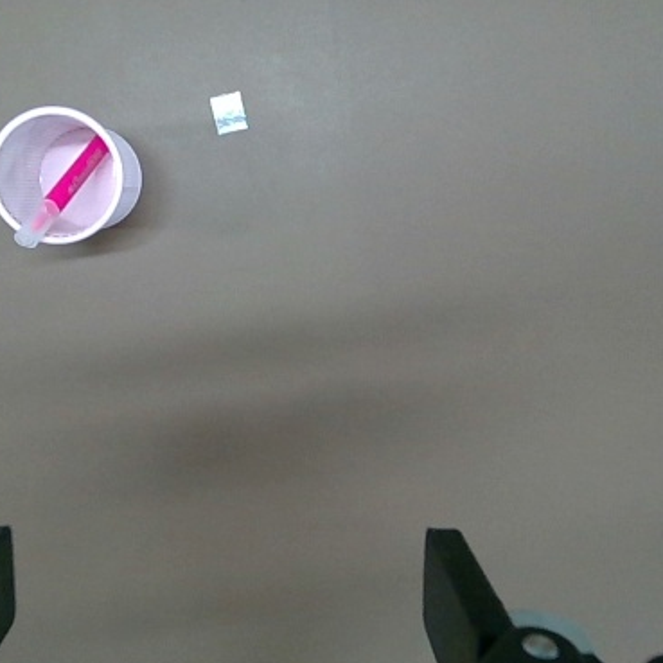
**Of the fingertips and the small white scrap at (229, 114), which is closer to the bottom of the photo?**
The fingertips are nearer the bottom of the photo than the small white scrap at (229, 114).

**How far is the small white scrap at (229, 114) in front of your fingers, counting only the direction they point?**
Estimated 0.392 meters.

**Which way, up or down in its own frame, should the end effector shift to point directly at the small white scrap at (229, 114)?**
The gripper should go up.

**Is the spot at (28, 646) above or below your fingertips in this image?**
The spot at (28, 646) appears below the fingertips in the image.

